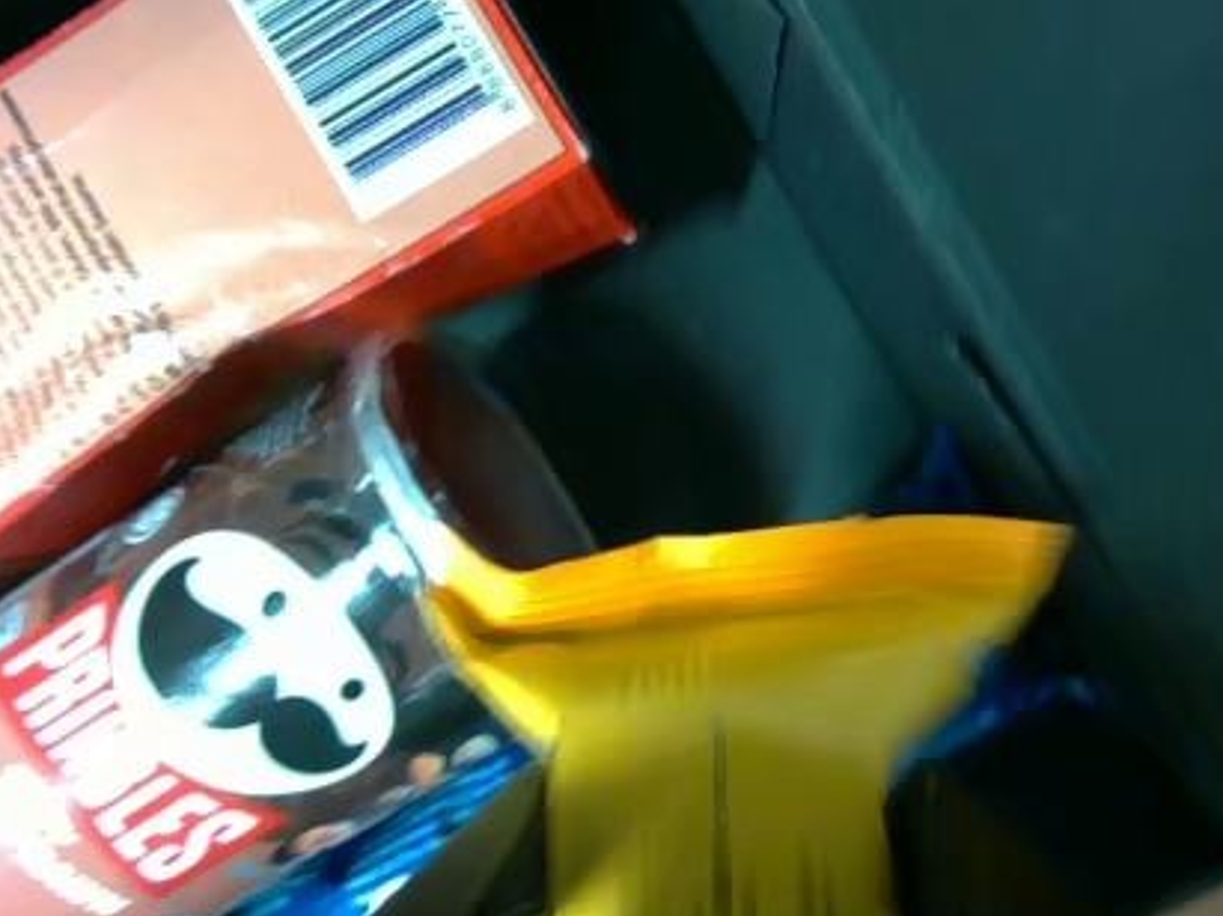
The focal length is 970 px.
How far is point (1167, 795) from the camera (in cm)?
13.9
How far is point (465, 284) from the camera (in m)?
0.152
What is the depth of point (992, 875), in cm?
7.1
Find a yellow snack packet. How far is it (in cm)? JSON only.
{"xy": [721, 667], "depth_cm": 9.1}
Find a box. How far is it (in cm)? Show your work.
Location: (266, 162)
Edges: (30, 52), (226, 403)
Size in pixels = √((226 − 30)² + (403 − 52)²) = 402 px
True size ≈ 5.6 cm
Distance = focal length × true size ÷ size in pixels = 970 × 5.6 ÷ 402 = 13.5 cm
